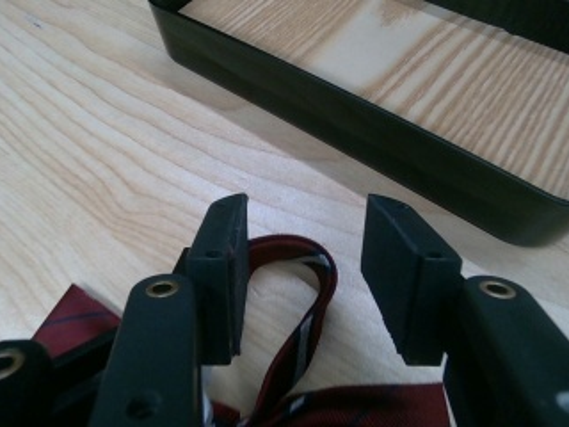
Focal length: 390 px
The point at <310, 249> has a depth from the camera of thirteen centimetres.
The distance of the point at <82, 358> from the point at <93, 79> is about sixteen centimetres.
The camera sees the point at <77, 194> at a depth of fifteen centimetres.
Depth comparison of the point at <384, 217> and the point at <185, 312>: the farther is the point at <384, 217>.
